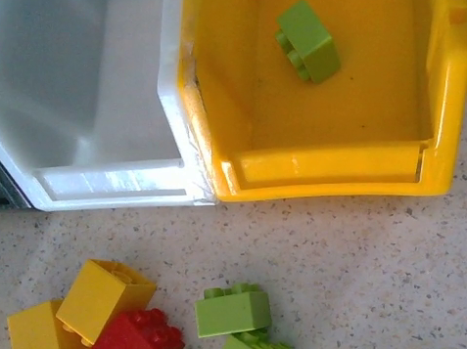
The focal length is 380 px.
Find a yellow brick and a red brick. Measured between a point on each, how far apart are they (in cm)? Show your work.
Yellow brick: pixel (105, 296), depth ≈ 21.4 cm
Red brick: pixel (133, 337), depth ≈ 20.5 cm
Offset in the image plane ≈ 2.8 cm
Depth offset = 21.4 - 20.5 = 0.9 cm
Total distance = √(offset in the image plane² + depth offset²) = √(2.8² + 0.9²) = 2.9 cm
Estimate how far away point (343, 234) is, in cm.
22.0
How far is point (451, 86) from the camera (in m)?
0.150
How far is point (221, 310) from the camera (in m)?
0.197
